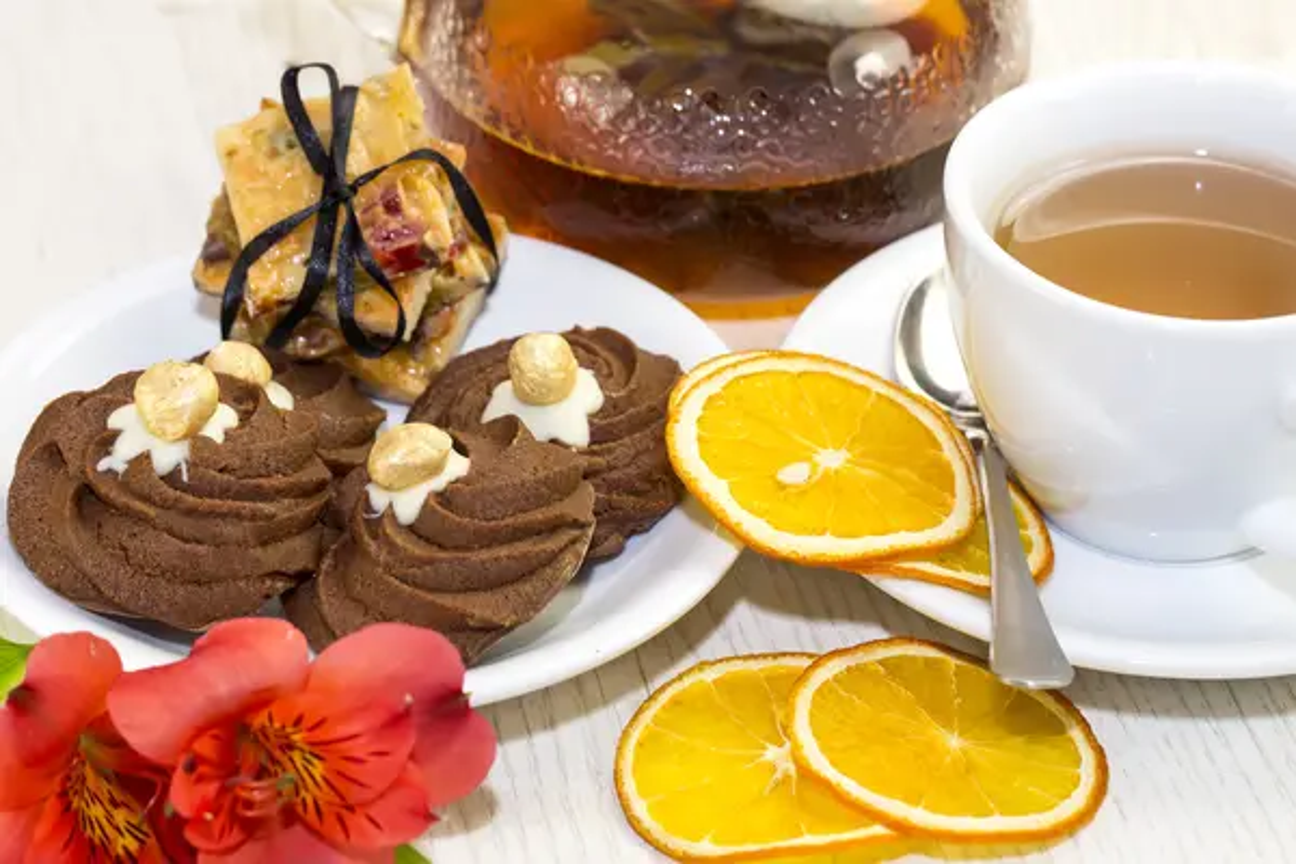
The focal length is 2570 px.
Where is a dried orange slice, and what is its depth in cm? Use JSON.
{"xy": [945, 744], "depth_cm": 53.4}
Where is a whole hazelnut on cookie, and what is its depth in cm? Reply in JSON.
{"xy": [176, 398], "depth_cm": 55.4}
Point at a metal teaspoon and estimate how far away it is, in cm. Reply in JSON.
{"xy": [1007, 558], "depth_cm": 54.5}
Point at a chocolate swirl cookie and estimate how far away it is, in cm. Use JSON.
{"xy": [459, 547], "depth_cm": 55.2}
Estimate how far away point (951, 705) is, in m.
0.545
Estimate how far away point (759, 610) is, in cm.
59.2
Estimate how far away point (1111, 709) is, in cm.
56.2
